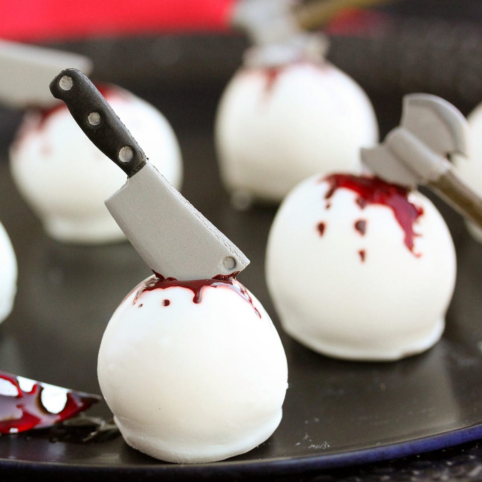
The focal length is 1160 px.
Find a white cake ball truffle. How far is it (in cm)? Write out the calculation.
Position in the image: (360, 268)
Edges: (282, 203), (441, 333)
Span in pixels = sqrt((441 - 282)**2 + (333 - 203)**2) = 205 px
True span ~ 4.6 cm
Distance from the camera = focal length * true span / span in pixels = 1160 * 4.6 / 205 = 26.0 cm
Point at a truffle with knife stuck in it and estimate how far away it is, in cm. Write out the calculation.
Position in the image: (178, 315)
Edges: (79, 72), (227, 457)
Span in pixels = sqrt((227 - 79)**2 + (457 - 72)**2) = 412 px
True span ~ 7.5 cm
Distance from the camera = focal length * true span / span in pixels = 1160 * 7.5 / 412 = 21.1 cm
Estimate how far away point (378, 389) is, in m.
0.247
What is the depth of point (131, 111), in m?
0.327
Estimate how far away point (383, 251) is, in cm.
25.4
